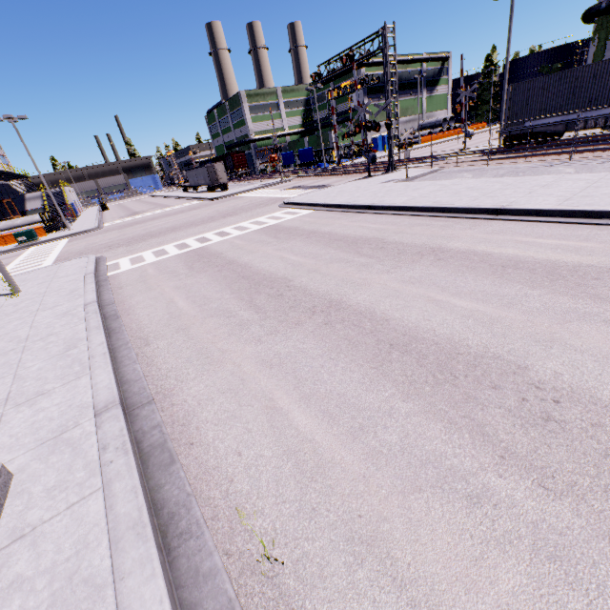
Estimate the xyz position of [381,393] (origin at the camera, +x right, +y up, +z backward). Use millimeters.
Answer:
(1028, -1181, -4086)

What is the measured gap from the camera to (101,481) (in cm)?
334

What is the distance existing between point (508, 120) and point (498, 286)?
73.1ft

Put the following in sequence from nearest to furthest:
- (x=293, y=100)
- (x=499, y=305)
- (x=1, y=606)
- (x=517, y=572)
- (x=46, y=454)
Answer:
(x=517, y=572), (x=1, y=606), (x=46, y=454), (x=499, y=305), (x=293, y=100)

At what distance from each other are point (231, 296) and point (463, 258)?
19.5 feet

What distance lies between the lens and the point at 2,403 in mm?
5070

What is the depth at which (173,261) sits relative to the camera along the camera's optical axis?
41.2 ft

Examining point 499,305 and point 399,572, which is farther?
point 499,305

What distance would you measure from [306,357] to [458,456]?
259cm

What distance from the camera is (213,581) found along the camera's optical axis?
8.22 ft

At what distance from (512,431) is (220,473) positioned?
3.23 m

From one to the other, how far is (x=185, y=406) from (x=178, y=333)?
2562 mm

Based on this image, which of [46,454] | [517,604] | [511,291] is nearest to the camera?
[517,604]

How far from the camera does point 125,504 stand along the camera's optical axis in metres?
3.02

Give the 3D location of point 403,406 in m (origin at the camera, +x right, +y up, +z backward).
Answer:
(1.24, -1.27, -3.82)

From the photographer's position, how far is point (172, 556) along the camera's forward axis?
273cm

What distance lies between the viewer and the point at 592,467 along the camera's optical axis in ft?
9.21

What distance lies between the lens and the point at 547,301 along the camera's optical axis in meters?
5.24

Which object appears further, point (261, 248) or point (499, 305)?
point (261, 248)

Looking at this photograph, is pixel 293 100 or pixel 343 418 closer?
pixel 343 418

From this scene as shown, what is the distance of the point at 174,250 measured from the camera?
14.5m

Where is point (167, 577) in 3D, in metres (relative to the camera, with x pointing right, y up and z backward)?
(-1.14, -2.25, -2.53)

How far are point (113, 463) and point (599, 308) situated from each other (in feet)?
23.6
